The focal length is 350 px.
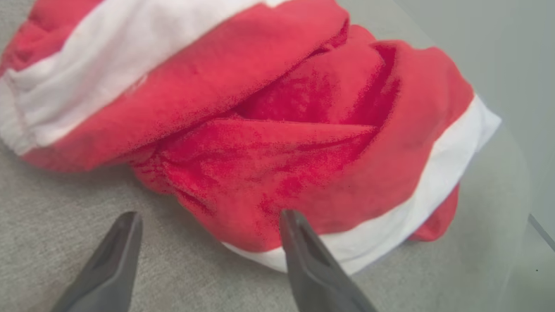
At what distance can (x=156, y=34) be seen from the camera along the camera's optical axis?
0.09 meters

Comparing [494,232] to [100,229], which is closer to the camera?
[100,229]

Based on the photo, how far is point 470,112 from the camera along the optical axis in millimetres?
185

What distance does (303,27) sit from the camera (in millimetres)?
115

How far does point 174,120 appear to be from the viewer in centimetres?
9.7

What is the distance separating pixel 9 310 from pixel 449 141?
0.19m

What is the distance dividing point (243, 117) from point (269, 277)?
0.08m

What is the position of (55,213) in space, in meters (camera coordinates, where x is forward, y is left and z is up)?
(0.108, 0.076, -0.019)

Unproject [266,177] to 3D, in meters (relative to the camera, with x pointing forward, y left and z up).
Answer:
(0.111, 0.004, -0.007)

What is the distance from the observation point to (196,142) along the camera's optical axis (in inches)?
4.17

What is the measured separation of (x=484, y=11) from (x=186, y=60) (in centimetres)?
98.7

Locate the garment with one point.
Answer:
(231, 102)

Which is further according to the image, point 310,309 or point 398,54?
point 398,54

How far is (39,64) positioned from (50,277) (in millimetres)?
65

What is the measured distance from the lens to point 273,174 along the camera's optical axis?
112mm

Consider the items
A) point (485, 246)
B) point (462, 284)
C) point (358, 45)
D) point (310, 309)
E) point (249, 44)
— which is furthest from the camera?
point (485, 246)

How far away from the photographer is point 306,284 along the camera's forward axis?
0.08 meters

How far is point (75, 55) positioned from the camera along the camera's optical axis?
8.9 centimetres
